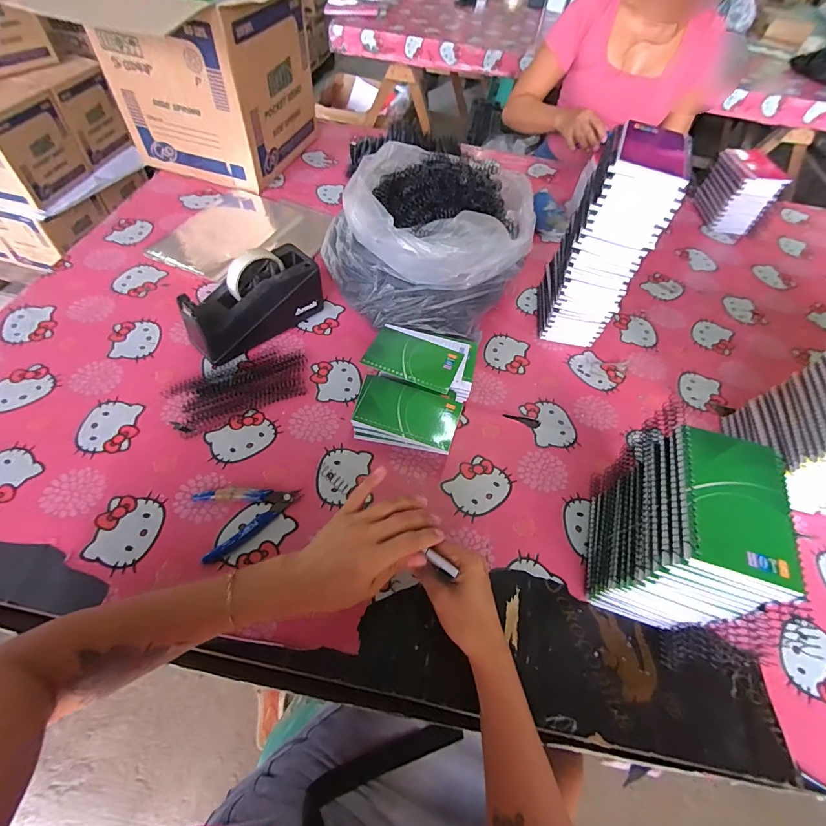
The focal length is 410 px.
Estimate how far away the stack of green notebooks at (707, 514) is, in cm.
40.9
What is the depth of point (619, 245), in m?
0.542
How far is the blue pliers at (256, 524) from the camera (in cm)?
47.6
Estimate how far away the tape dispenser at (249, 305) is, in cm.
60.7
